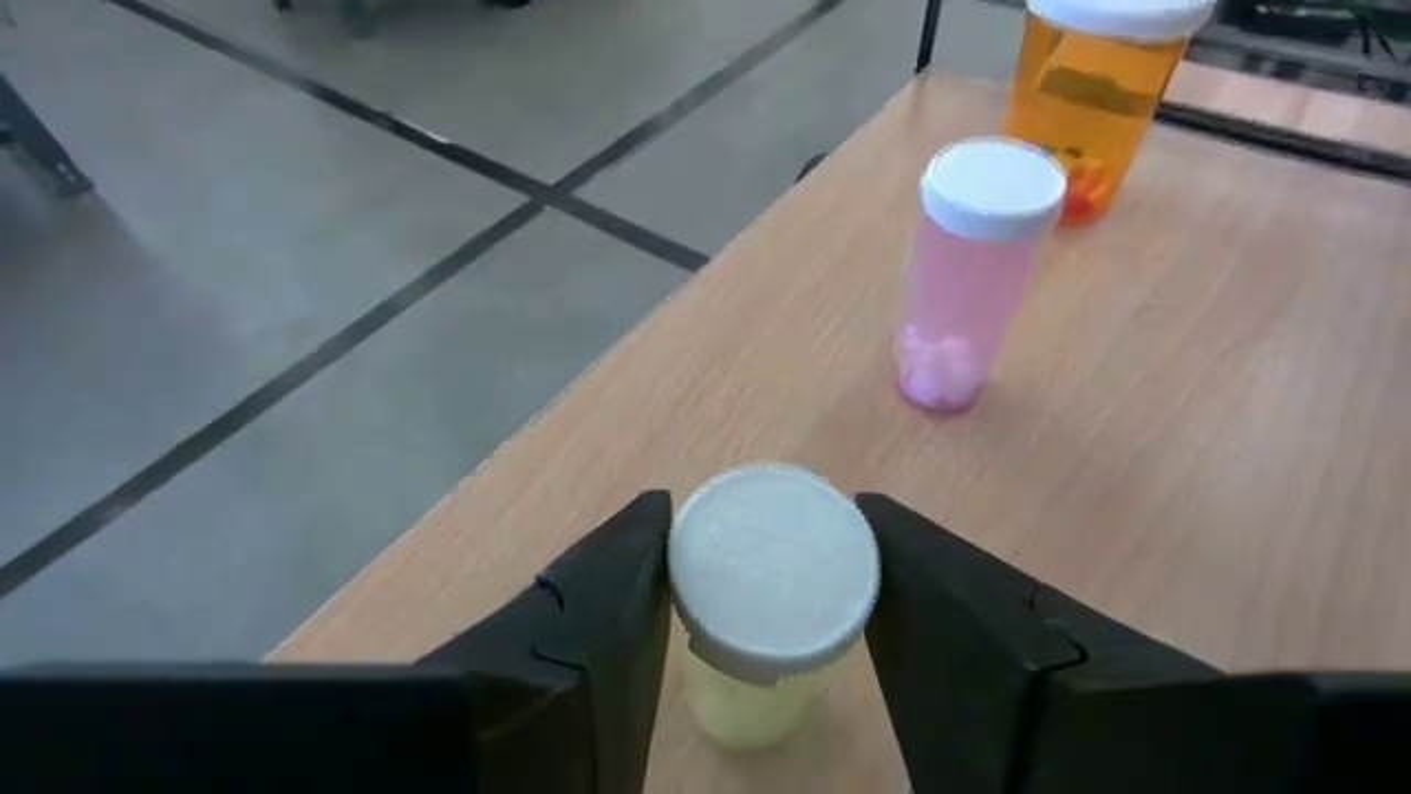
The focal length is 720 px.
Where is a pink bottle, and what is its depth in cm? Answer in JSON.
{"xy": [977, 270], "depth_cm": 14.5}
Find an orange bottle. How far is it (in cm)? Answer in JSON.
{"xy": [1096, 89], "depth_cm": 19.1}
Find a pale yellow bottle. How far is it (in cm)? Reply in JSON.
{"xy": [768, 607], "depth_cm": 8.5}
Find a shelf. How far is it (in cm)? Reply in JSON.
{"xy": [1235, 420], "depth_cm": 17.0}
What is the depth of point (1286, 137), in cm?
46.7
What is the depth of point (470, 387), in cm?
146.7
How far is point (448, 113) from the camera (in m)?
2.232
